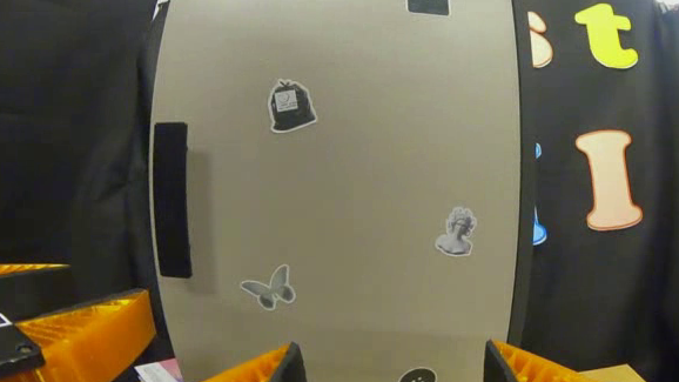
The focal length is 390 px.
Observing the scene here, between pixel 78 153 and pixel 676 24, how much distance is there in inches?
73.49

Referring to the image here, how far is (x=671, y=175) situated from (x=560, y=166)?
1.192ft

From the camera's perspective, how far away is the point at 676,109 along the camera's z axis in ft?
2.432

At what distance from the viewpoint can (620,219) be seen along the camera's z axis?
77.7 cm

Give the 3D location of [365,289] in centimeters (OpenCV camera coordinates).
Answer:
(1.6, 7.3, 23.8)

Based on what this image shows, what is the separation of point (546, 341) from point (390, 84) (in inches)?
35.57

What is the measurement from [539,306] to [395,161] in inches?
32.09

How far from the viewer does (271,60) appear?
22.3 cm

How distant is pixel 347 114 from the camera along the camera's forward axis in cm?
22.9

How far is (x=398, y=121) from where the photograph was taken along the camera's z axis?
9.12 inches

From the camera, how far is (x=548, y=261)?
0.821 meters

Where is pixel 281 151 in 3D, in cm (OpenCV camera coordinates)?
(-3.6, -2.7, 22.7)

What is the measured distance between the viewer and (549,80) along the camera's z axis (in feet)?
2.956

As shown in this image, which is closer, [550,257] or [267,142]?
[267,142]

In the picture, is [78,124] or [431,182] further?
[78,124]

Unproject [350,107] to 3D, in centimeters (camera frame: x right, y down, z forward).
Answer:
(0.6, -5.9, 22.9)

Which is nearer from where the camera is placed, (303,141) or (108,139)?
(303,141)

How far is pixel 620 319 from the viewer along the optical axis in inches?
28.79

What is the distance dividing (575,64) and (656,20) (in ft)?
1.530

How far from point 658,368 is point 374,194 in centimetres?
109.4

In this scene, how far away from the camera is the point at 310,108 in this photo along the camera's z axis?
22.7 cm
